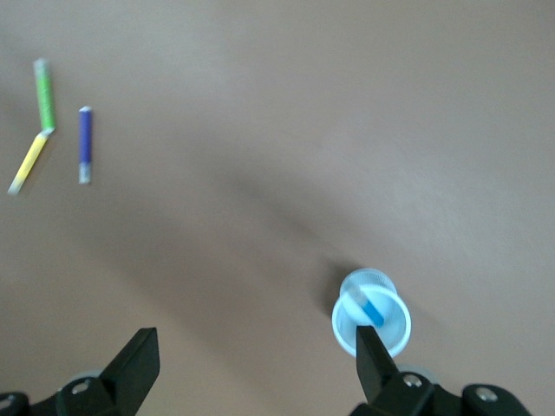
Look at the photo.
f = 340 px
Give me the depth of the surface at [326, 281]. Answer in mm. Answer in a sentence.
The distance between the lens and the surface at [326, 281] is 499 mm.

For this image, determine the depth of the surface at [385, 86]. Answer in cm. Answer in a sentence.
The estimated depth of the surface at [385, 86] from the camera is 46.9 cm.

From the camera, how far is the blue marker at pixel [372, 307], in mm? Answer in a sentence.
The z-distance from the camera to the blue marker at pixel [372, 307] is 472 mm.

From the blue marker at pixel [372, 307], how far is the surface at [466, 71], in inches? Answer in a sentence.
The 3D distance between the blue marker at pixel [372, 307] and the surface at [466, 71] comes to 13.6 in.

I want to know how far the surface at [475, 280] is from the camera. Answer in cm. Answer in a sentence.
Seen from the camera, the surface at [475, 280] lies at a depth of 44.9 cm.

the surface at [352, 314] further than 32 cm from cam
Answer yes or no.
Yes

